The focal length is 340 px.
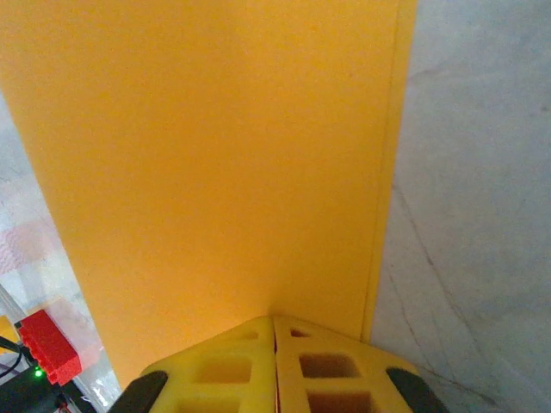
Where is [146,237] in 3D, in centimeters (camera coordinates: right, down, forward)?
(-4.4, 1.0, 11.9)

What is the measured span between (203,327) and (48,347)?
26.3cm

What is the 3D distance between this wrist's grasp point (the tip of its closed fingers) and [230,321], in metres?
0.02

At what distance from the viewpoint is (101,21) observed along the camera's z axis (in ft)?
0.29

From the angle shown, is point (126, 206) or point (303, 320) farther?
point (126, 206)

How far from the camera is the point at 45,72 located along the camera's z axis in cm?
12.2

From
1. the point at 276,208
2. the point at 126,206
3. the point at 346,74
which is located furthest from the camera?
the point at 126,206

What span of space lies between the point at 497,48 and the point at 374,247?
0.04 m

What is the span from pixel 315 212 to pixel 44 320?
0.34m

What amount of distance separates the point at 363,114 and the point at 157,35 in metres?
0.05

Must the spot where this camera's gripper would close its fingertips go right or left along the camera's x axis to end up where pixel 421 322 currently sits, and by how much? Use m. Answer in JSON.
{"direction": "right", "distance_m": 0.026}

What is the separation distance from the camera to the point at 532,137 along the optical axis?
42 millimetres

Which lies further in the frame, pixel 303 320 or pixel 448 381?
pixel 303 320

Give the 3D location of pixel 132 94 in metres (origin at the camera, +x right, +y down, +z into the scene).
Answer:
(-0.038, -0.031, 0.091)

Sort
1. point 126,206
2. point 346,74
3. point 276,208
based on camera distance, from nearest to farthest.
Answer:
point 346,74 < point 276,208 < point 126,206

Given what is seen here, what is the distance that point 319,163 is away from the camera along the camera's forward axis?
0.06 metres

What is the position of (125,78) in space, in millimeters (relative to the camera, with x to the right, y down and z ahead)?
(-39, -34, 90)

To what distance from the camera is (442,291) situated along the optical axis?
0.06 meters

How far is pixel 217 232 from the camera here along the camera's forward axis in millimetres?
90

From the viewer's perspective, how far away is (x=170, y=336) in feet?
0.44

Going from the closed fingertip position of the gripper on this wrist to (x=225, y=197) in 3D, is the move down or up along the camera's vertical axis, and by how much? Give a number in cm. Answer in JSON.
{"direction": "up", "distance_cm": 3.8}

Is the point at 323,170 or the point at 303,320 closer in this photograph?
the point at 323,170

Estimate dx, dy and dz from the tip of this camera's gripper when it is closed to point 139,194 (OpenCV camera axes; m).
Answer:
(-0.045, -0.040, 0.018)

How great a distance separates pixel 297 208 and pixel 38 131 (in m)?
0.14

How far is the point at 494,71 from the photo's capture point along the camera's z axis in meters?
0.04

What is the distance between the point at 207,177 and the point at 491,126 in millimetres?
60

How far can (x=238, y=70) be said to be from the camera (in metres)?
0.07
